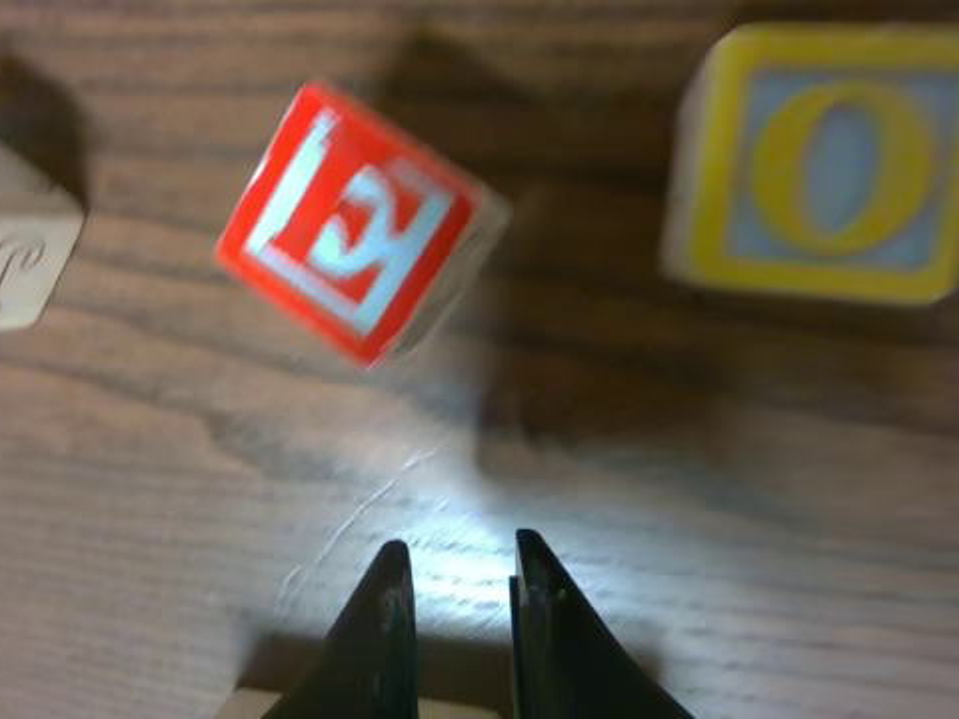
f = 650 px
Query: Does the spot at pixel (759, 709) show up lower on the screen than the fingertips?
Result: Yes.
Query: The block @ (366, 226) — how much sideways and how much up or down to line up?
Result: Left by 1.0 cm / up by 5.1 cm.
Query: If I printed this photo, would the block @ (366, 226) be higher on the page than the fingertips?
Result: Yes.
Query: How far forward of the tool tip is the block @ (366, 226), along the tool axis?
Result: 1.5 cm.
